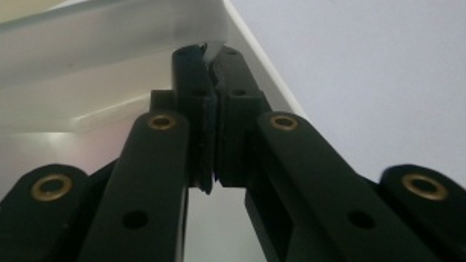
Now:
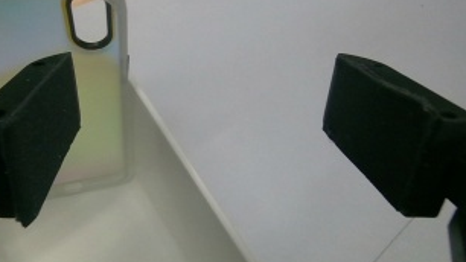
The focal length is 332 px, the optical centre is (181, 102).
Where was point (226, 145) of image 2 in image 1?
[304, 67]
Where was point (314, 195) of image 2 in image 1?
[408, 129]
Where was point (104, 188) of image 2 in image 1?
hidden
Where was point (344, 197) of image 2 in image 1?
[446, 132]
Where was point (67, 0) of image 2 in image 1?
moved
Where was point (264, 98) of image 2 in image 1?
[352, 11]
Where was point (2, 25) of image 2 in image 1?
out of view
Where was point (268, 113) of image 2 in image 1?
[357, 30]
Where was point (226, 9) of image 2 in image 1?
out of view
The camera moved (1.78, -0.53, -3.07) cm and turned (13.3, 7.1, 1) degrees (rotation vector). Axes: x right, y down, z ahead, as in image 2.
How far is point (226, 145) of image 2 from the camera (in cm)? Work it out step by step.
Same point in image 1: (304, 67)
Lens distortion: small
Corrected for the turn = (304, 67) rotated by (-13.3, -7.1, -1) degrees = (259, 143)
Disparity in x = 259 − 226 = 33 px
Pixels from centre = 259 − 181 = 78 px
Depth = (focal length × move right − pixels from centre × move ahead) / disparity = (332 × 1.78 − 78 × (-3.07)) / 33 = (590.96 − (-239.46)) / 33 = 830.42 / 33 = 25.2 cm
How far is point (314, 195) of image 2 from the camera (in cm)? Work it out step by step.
Same point in image 1: (408, 129)
Lens distortion: small
Corrected for the turn = (408, 129) rotated by (-13.3, -7.1, -1) degrees = (361, 201)
Disparity in x = 361 − 314 = 47 px
Pixels from centre = 361 − 181 = 180 px
Depth = (focal length × move right − pixels from centre × move ahead) / disparity = (332 × 1.78 − 180 × (-3.07)) / 47 = (590.96 − (-552.6)) / 47 = 1143.56 / 47 = 24.3 cm
